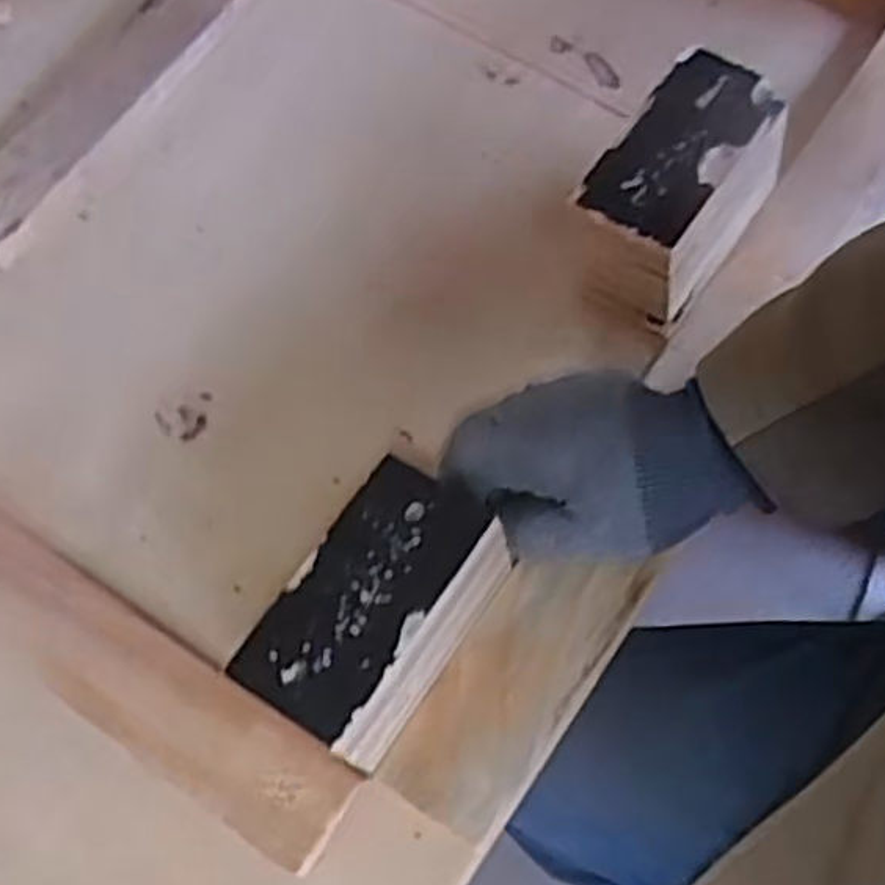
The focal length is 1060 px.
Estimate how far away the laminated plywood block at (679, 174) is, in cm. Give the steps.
Edge pixels: (765, 80), (596, 290)
Actual size ≈ 14.3 cm
Apparent size = √((765 - 596)² + (290 - 80)²) = 270 px
Distance from the camera = focal length × actual size / apparent size = 1060 × 14.3 / 270 = 56.1 cm
